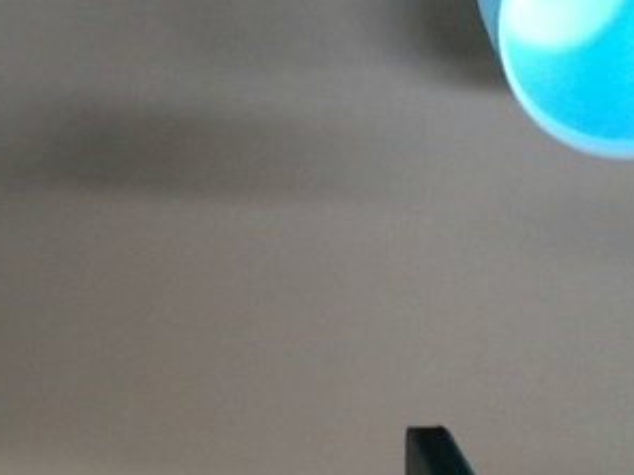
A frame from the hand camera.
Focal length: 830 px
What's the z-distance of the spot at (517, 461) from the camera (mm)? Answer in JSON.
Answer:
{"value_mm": 387}
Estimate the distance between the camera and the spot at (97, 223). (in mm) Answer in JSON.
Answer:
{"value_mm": 334}
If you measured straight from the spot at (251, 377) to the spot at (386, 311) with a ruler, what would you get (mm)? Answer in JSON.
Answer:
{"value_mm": 66}
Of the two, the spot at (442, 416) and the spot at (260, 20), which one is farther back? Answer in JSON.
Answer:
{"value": "spot at (442, 416)"}
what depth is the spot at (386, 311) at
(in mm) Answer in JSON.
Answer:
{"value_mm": 354}
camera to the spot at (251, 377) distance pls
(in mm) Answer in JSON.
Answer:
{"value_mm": 366}
